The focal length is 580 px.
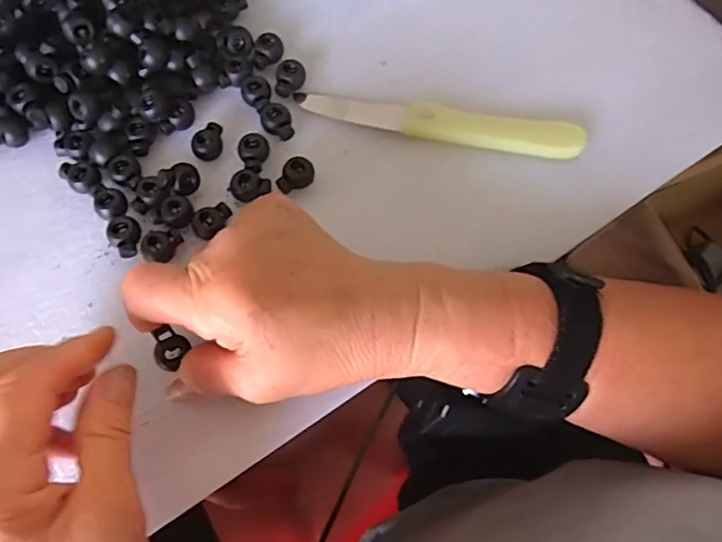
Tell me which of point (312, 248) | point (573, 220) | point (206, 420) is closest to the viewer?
point (312, 248)

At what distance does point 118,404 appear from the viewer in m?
0.232

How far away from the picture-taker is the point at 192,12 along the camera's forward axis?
1.170 ft

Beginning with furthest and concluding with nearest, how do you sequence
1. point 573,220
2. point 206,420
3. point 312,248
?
point 573,220, point 206,420, point 312,248

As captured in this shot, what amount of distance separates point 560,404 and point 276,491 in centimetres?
73.7

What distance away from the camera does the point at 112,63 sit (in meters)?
0.319

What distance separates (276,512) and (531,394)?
0.710 meters

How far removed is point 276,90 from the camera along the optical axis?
1.121 feet

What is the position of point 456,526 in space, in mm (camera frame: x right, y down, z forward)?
(57, 153, 345)

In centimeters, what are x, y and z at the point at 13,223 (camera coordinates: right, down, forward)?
(-19.6, -2.7, 31.3)

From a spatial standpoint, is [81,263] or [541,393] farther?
[81,263]

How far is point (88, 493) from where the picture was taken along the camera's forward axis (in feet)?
0.643

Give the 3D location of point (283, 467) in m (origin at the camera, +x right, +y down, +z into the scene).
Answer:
(-0.130, 0.330, 0.952)

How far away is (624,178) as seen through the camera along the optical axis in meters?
0.324

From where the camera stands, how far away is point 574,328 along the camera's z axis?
0.260 meters

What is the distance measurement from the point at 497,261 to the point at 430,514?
19.6cm

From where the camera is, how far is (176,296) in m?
0.221

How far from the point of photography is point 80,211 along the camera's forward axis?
0.315 metres

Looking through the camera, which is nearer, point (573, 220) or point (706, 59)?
point (573, 220)

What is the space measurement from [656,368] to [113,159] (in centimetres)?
29.4

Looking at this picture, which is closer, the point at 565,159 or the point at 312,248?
the point at 312,248

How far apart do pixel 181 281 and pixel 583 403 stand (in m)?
0.190

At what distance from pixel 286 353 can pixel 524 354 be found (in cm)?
10.6
